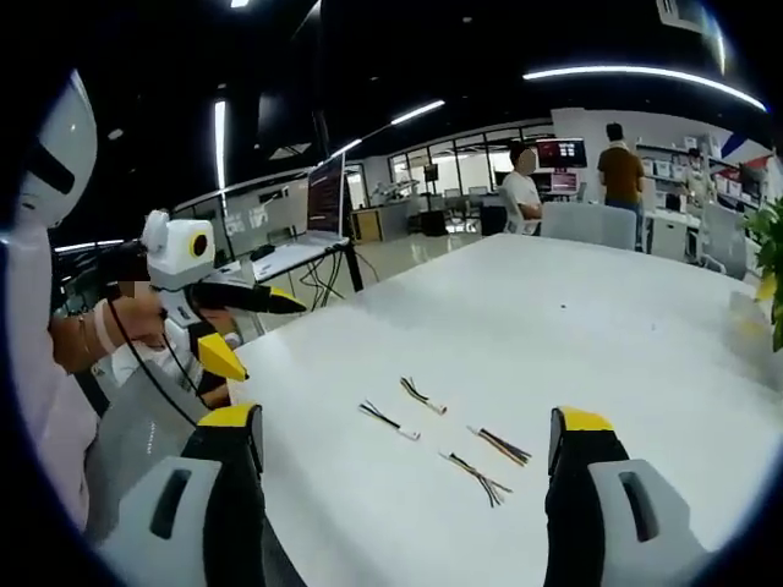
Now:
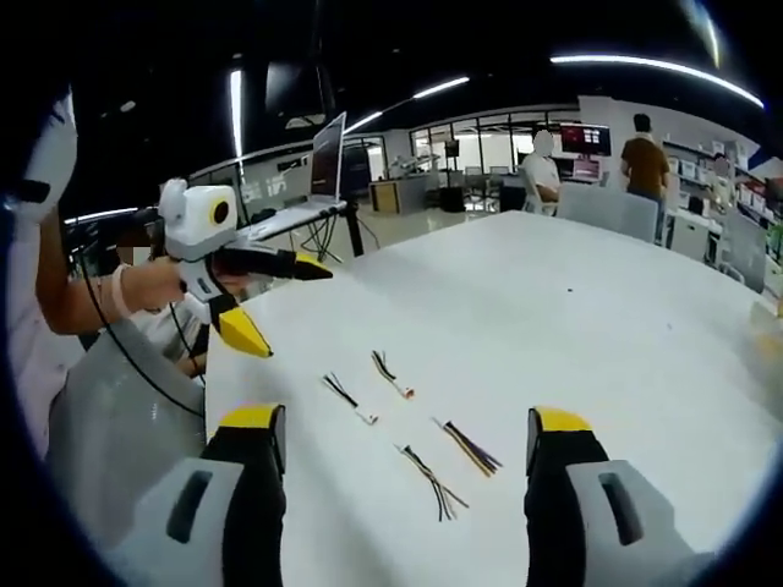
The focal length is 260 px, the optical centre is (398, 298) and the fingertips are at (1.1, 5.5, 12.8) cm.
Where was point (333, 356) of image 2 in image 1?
[365, 385]
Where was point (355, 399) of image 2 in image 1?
[396, 421]
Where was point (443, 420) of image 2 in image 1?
[477, 428]
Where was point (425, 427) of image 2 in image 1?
[463, 436]
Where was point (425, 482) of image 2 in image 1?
[472, 479]
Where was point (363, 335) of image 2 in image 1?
[386, 363]
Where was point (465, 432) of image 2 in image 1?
[497, 435]
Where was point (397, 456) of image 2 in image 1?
[443, 462]
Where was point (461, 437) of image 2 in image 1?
[495, 439]
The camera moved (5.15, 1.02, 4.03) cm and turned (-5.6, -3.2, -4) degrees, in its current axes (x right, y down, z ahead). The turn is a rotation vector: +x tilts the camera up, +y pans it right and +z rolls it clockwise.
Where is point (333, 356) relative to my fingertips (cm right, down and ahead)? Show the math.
Match in image 1: (365, 385)
Lens distortion: small
With the camera's turn undone = (365, 385) rotated by (5.6, 3.2, 4) degrees = (375, 355)
Shift in x = 375 − 333 = 42 px
Pixels from centre = 375 − 398 = -23 px
Depth = (focal length × move right − pixels from centre × move ahead) / shift = (260 × 5.15 − (-23) × 4.03) / 42 = (1339 − (-92.69)) / 42 = 1431.69 / 42 = 34.1 cm
Right of the camera ≈ -8.9 cm
Down from the camera ≈ 7.8 cm
Offset = (right, down, depth) − fingertips = (-8.9, 7.8, 34.1) − (1.1, 5.5, 12.8) = (-10.0, 2.3, 21.3) cm
Between the fingers? no
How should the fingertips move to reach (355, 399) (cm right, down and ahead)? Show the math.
Match in image 1: (396, 421)
Lens distortion: small
With the camera's turn undone = (396, 421) rotated by (5.6, 3.2, 4) degrees = (403, 391)
Shift in x = 403 − 355 = 48 px
Pixels from centre = 403 − 398 = 5 px
Depth = (focal length × move right − pixels from centre × move ahead) / shift = (260 × 5.15 − 5 × 4.03) / 48 = (1339 − 20.15) / 48 = 1318.85 / 48 = 27.5 cm
Right of the camera ≈ -4.9 cm
Down from the camera ≈ 11.3 cm
Offset = (right, down, depth) − fingertips = (-4.9, 11.3, 27.5) − (1.1, 5.5, 12.8) = (-6.0, 5.8, 14.7) cm
Between the fingers? no
